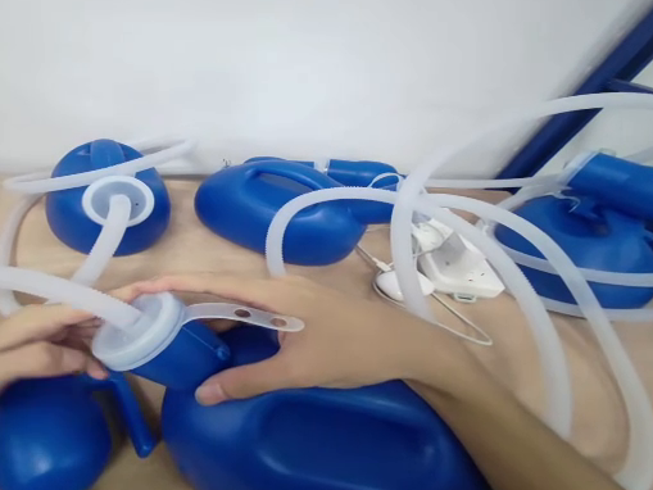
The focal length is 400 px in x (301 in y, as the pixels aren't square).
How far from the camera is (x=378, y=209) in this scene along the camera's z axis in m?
0.461

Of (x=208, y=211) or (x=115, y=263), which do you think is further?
(x=208, y=211)

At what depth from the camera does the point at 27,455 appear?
0.733 ft

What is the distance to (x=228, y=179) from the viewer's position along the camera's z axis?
17.97 inches

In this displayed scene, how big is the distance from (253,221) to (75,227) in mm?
197

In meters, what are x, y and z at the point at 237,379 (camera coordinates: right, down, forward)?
(-0.050, 0.097, 0.233)

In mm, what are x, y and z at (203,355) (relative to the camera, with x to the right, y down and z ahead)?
(-71, 84, 237)

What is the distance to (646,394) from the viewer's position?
19.24 inches

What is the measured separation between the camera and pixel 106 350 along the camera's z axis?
210 mm

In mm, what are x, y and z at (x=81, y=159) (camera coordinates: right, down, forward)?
(-284, -130, 402)

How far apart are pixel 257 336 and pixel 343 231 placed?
223 mm

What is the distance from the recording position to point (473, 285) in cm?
52.3

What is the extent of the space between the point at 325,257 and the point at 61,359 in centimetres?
32.2

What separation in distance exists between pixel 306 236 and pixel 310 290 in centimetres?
20.0

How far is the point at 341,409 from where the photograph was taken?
0.825 ft

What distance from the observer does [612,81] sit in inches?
25.97

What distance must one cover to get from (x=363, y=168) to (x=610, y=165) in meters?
0.264

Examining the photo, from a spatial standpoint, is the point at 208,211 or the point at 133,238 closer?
the point at 133,238

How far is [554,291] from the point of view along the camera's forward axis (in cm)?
53.3

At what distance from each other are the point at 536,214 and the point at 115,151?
530mm
